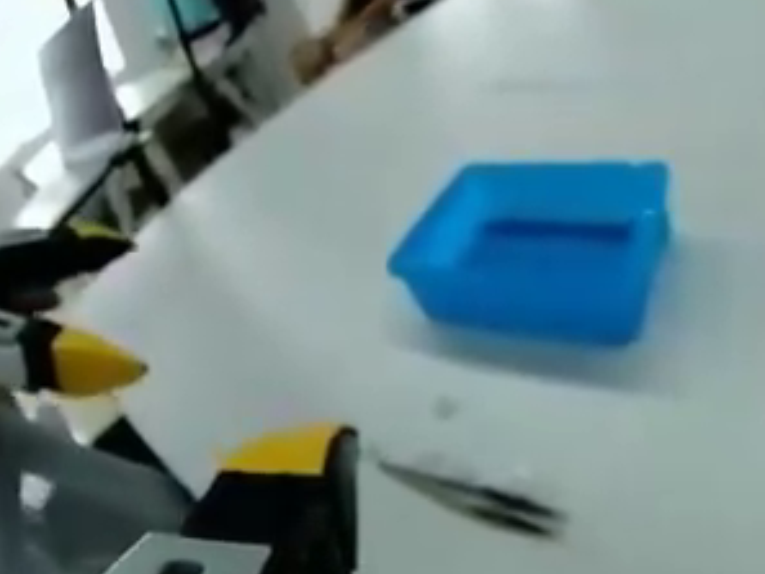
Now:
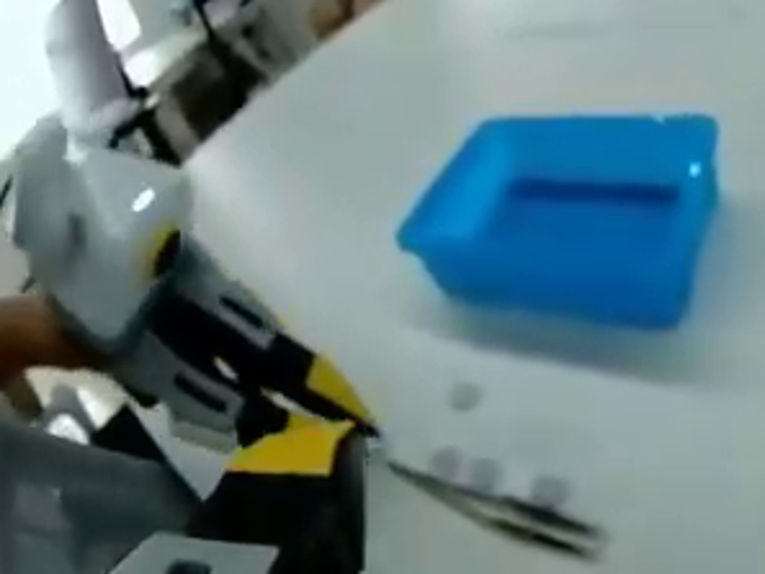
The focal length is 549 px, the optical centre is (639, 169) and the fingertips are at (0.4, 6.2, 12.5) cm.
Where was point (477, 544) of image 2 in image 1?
[460, 532]
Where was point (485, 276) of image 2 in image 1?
[466, 302]
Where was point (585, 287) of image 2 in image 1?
[555, 309]
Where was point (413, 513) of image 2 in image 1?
[401, 507]
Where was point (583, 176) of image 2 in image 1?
[553, 216]
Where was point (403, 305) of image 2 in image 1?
[389, 326]
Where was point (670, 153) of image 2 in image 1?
[629, 196]
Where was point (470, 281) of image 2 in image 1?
[452, 306]
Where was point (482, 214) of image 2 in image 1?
[463, 248]
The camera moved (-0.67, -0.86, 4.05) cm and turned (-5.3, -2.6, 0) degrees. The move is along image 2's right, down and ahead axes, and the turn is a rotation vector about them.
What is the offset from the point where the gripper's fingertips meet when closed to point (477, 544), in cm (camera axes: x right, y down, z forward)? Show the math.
In image 1: (460, 532)
Lens distortion: significant, but it mostly cancels in the depth
Without the rotation = (460, 532) rotated by (5.3, 2.6, 0) degrees = (496, 459)
Disparity in y = 459 − 544 = -85 px
Pixels from centre = 459 − 169 = 290 px
Depth = (focal length × move down − pixels from centre × move ahead) ÷ disparity = (549 × (-0.86) − 290 × 4.05) ÷ (-85) = (-472.14 − 1174.5) ÷ (-85) = -1646.64 ÷ (-85) = 19.4 cm
Right of the camera ≈ -7.1 cm
Down from the camera ≈ 16.6 cm
From the fingertips = (right, down, depth) − fingertips = (-7.1, 16.6, 19.4) − (0.4, 6.2, 12.5) = (-7.5, 10.4, 6.9) cm
If I closed now, would that point be between the fingertips? no
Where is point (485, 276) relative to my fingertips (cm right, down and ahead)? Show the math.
In image 1: (466, 302)
Lens distortion: too large to triangulate
Depth ≈ 29.8 cm
Right of the camera ≈ -8.7 cm
Down from the camera ≈ 6.0 cm
From the fingertips = (right, down, depth) − fingertips = (-8.7, 6.0, 29.8) − (0.4, 6.2, 12.5) = (-9.1, -0.2, 17.3) cm
If I closed now, would that point be between the fingertips? no
